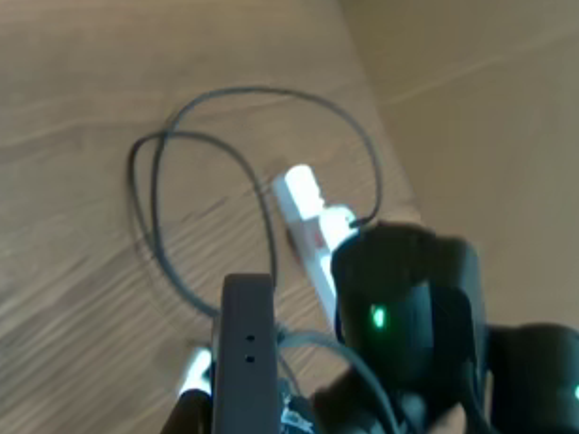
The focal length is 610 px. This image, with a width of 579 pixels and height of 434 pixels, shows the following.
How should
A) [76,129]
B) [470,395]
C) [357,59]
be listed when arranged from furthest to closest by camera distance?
[357,59] > [76,129] > [470,395]

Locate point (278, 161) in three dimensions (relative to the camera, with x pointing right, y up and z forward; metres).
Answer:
(-0.015, 0.066, 0.729)

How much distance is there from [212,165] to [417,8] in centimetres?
53.0

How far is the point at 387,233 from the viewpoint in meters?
0.318

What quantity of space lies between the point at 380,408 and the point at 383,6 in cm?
82.1

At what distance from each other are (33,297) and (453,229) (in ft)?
2.511

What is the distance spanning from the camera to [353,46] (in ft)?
3.393

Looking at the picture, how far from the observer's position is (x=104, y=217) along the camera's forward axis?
0.488 meters

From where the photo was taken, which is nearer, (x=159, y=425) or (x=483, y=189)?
(x=159, y=425)

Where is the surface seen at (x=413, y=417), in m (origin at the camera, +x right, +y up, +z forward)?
(0.063, -0.102, 0.316)

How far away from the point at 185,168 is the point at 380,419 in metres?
0.344

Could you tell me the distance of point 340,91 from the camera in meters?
0.938

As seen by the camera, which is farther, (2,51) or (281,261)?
(281,261)

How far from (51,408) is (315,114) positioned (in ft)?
1.813

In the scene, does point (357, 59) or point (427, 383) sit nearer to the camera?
point (427, 383)

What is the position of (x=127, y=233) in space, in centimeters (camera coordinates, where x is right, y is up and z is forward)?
(-13.5, -1.3, 50.3)

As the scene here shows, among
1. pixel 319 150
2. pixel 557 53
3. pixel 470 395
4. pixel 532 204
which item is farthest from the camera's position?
pixel 532 204

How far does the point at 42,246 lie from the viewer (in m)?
0.433

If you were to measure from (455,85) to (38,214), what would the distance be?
0.728 meters

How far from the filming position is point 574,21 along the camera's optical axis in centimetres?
88.1

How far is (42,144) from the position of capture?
0.457m

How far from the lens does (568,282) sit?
0.968 metres

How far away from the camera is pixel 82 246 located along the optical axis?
18.22 inches
